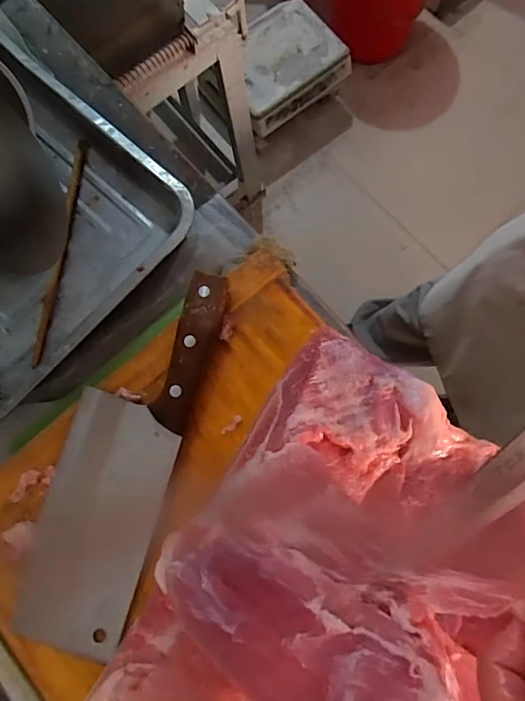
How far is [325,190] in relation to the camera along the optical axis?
4.800 ft

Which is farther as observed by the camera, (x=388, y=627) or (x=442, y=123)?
(x=442, y=123)

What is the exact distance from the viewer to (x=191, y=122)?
1.44 metres

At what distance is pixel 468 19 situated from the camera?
1629mm

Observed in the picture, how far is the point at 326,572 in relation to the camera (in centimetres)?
25.5

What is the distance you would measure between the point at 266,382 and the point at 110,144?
0.28 m

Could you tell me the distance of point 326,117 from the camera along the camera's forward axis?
145.7cm

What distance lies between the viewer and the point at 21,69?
475 millimetres

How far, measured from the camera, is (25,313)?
449 mm

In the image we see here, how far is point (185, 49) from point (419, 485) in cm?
88.3

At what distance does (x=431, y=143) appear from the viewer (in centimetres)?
164.2

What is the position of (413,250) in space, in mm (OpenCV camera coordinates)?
(450, -297, 1395)

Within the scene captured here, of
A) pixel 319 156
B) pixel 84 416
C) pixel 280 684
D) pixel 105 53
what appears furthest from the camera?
pixel 319 156

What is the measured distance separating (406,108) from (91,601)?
169.3 centimetres

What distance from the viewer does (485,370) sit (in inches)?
26.54

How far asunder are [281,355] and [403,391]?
4.11 inches

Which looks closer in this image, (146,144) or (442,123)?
(146,144)

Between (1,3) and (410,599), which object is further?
(1,3)

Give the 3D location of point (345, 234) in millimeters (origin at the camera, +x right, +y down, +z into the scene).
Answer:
(254, -356, 1432)

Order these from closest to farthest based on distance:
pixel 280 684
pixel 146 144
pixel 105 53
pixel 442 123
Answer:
pixel 280 684 → pixel 146 144 → pixel 105 53 → pixel 442 123

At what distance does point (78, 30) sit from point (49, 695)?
2.806 feet

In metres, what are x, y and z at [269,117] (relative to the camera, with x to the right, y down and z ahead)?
(0.020, -0.647, 1.303)

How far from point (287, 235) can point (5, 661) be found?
4.111 feet
